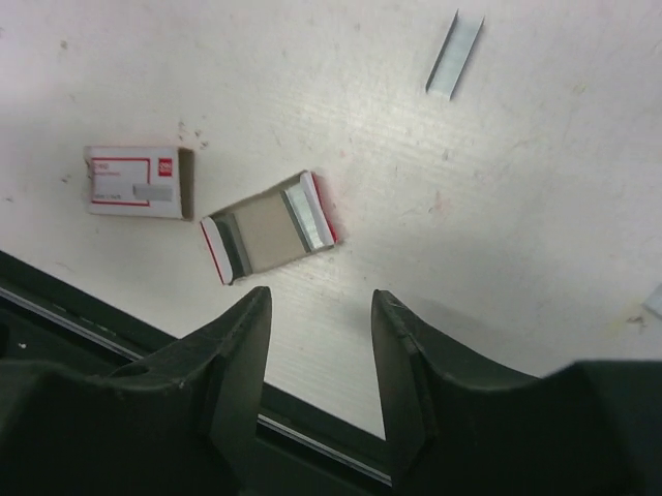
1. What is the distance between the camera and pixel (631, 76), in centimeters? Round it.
It's 17 centimeters away.
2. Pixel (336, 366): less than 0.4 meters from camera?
Yes.
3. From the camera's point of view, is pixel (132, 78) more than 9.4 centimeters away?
Yes.
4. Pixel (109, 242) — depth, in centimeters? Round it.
It's about 25 centimeters away.
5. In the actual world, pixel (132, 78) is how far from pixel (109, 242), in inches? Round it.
Best guess: 4 inches.
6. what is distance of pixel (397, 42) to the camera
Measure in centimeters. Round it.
Around 19 centimeters.
